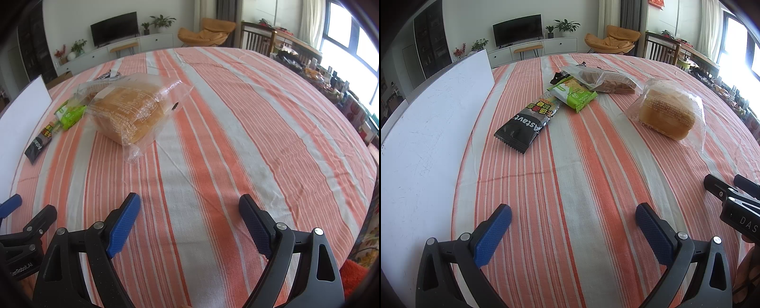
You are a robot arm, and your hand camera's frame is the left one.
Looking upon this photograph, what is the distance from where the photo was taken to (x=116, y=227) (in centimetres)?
7.0

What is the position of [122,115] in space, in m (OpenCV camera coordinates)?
(-0.057, -0.036, 0.116)

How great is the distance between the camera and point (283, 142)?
0.16 meters

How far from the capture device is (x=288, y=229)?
6.0 centimetres

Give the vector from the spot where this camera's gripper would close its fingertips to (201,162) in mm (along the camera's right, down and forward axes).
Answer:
(12, -31, 16)

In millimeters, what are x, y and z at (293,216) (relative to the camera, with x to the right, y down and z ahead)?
(102, 57, 106)

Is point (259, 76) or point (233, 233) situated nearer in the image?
point (233, 233)

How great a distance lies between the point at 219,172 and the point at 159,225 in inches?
2.90

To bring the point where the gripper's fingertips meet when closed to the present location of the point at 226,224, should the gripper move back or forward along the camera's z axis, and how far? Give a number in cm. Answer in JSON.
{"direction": "back", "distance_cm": 2.1}

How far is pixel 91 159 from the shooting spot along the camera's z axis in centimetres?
14.9

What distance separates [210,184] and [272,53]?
932 mm

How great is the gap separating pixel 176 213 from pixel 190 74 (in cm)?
28.0

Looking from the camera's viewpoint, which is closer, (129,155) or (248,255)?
(248,255)

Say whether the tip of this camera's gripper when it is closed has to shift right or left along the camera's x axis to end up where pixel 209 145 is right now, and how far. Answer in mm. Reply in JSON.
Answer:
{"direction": "right", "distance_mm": 23}

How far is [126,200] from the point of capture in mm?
100

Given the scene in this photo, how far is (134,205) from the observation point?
0.338ft

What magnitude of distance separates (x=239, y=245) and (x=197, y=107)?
177mm

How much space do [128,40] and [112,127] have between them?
274.7cm

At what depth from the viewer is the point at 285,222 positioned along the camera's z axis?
10.3 cm

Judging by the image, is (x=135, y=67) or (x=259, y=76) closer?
(x=259, y=76)

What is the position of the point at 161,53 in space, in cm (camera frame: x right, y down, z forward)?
(-9.5, -36.9, 42.1)

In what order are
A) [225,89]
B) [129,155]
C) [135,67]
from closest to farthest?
[129,155] → [225,89] → [135,67]

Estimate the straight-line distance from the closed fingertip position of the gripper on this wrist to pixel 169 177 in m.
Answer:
0.03

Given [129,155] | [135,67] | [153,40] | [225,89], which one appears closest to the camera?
[129,155]

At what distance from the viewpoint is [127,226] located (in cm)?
8.6

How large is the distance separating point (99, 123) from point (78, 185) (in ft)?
0.24

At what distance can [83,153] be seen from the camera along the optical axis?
154 millimetres
